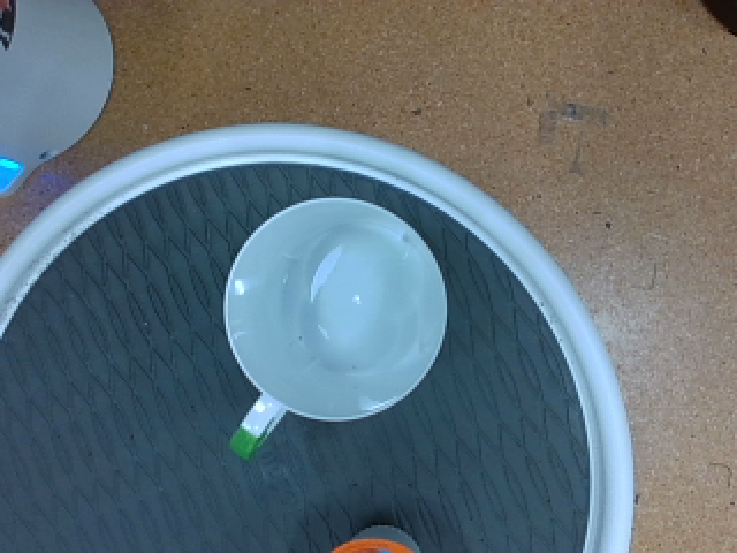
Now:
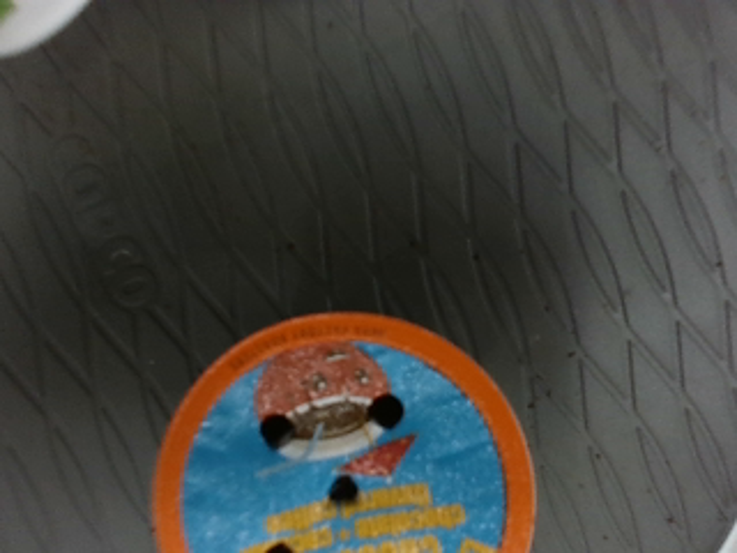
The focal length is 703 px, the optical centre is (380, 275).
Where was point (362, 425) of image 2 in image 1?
out of view
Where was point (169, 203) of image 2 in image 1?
[302, 464]
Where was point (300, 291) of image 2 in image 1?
[359, 506]
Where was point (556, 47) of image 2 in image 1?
[474, 398]
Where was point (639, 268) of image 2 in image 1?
[513, 501]
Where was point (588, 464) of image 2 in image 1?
out of view
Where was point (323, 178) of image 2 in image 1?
[370, 454]
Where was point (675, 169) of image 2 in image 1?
[528, 456]
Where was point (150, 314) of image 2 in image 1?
[292, 514]
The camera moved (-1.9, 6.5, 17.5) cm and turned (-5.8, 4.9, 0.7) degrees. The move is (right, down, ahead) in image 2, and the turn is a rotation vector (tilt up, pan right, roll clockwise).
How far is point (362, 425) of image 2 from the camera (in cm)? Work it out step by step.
Match in image 1: out of view, so can't triangulate
Depth by eye ~ 9.6 cm
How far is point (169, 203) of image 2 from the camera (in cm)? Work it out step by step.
Match in image 1: (302, 464)
Lens distortion: small
With the camera's turn undone = (302, 464) rotated by (5.8, -4.9, -0.7) degrees = (245, 393)
Shift in y = 393 - 203 = 190 px
Pixels from centre = 393 - 275 = 118 px
Depth = (focal length * move down - pixels from centre * move ahead) / shift = (703 * 6.5 - 118 * 17.5) / 190 = (4569.5 - 2065) / 190 = 2504.5 / 190 = 13.2 cm
